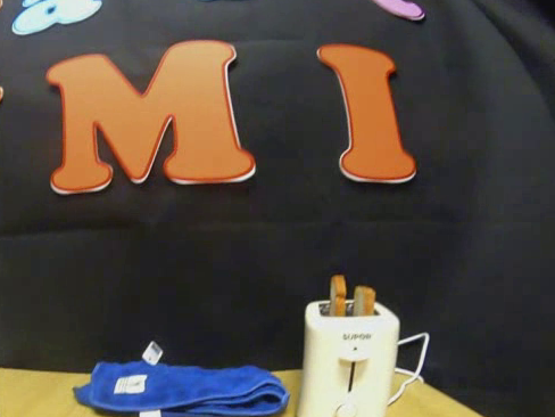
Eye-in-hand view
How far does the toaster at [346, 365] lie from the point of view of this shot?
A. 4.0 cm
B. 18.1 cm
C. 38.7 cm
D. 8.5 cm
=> C
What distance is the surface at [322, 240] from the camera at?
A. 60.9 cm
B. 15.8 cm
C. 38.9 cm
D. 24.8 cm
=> A
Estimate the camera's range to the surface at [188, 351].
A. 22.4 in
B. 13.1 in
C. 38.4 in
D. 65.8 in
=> A
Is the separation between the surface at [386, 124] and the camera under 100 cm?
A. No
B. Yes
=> B
